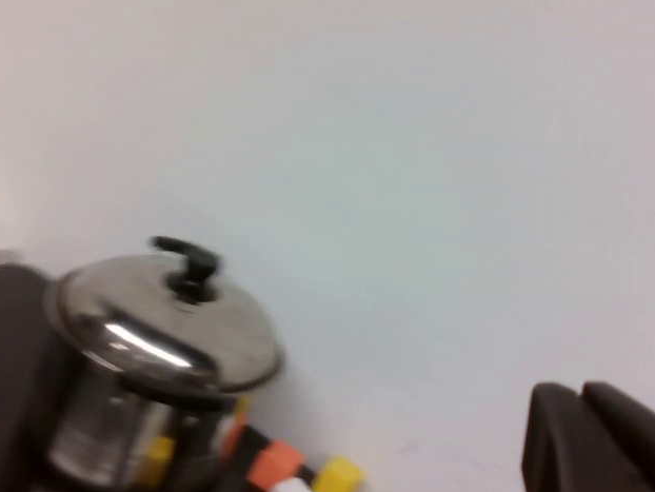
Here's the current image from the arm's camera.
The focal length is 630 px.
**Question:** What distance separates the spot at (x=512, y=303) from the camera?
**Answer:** 545 millimetres.

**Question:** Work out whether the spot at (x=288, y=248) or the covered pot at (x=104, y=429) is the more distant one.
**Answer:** The spot at (x=288, y=248).

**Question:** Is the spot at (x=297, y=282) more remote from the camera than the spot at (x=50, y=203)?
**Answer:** No.

